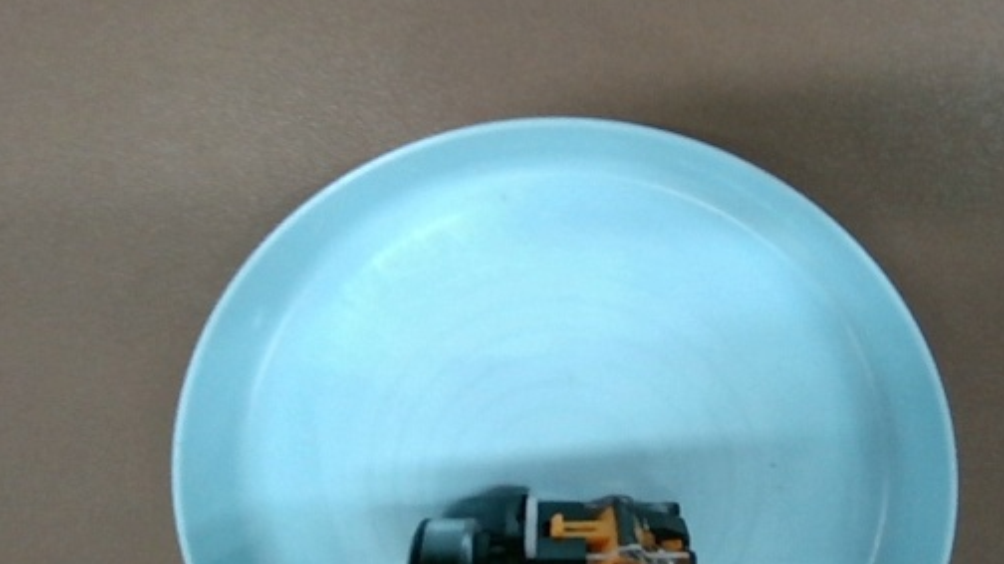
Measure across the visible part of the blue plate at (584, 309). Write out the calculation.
True size: about 18.6 cm
Edges: (174, 471), (955, 471)
Size in the image = 955 - 174 = 781 px
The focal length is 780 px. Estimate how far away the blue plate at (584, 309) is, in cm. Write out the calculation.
Distance from the camera = focal length * true size / size in the image = 780 * 18.6 / 781 = 18.6 cm
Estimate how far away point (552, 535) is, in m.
0.184
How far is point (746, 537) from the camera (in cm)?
20.1
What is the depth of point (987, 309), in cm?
18.9
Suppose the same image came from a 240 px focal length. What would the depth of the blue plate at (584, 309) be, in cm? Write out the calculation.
Distance from the camera = focal length * true size / size in the image = 240 * 18.6 / 781 = 5.7 cm
